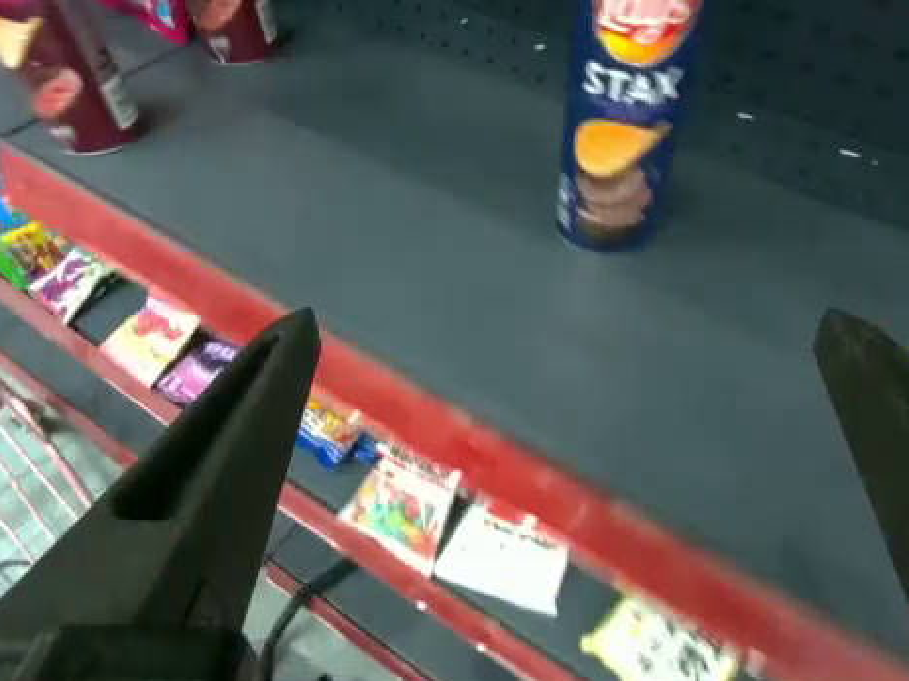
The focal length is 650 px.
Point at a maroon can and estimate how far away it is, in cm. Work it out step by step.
Pixel: (40, 32)
Edges: (28, 86), (100, 38)
Size in pixels = sqrt((100 - 28)^2 + (86 - 38)^2) = 87 px
Physical size ≈ 5.6 cm
Distance = focal length * physical size / size in pixels = 650 * 5.6 / 87 = 41.8 cm
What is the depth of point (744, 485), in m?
0.33
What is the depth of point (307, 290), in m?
0.40
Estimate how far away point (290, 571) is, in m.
1.11
